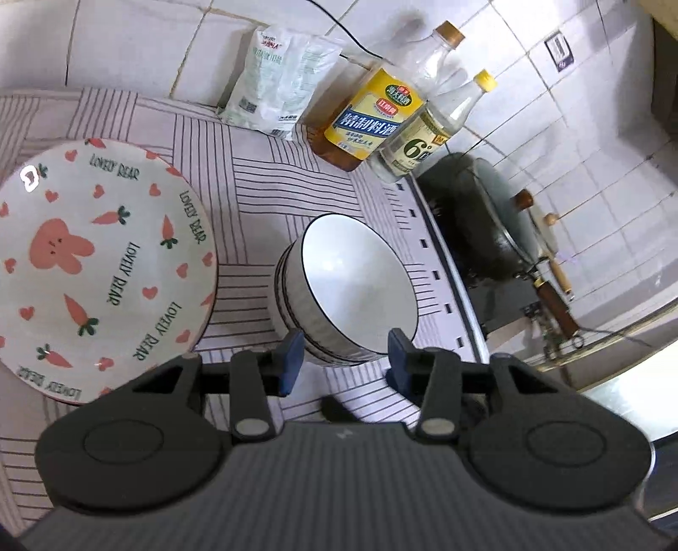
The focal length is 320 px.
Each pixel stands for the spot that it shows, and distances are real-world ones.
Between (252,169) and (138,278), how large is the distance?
0.649ft

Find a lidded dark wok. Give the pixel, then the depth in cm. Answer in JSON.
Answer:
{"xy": [487, 221], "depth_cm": 52.2}

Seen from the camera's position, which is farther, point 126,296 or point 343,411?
point 343,411

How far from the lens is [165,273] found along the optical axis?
0.714ft

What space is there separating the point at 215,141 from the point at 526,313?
989 millimetres

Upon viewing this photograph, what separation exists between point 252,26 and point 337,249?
27.7 centimetres

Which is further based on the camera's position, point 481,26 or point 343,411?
point 481,26

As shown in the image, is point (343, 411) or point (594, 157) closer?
point (343, 411)

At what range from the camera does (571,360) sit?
836mm

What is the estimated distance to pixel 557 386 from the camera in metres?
0.067

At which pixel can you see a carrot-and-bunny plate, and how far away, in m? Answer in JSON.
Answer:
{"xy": [98, 263], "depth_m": 0.188}

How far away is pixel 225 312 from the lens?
25.9 cm

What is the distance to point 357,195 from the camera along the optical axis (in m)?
0.457

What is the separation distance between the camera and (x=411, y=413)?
1.095 feet

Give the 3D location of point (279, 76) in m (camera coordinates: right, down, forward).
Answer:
(-0.070, -0.210, 0.309)

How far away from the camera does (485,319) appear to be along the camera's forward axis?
72.2cm

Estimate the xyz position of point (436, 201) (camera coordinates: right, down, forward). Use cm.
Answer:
(20.4, -13.2, 65.0)

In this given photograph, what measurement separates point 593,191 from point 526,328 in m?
0.576

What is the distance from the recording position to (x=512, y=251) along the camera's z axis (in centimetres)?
51.9
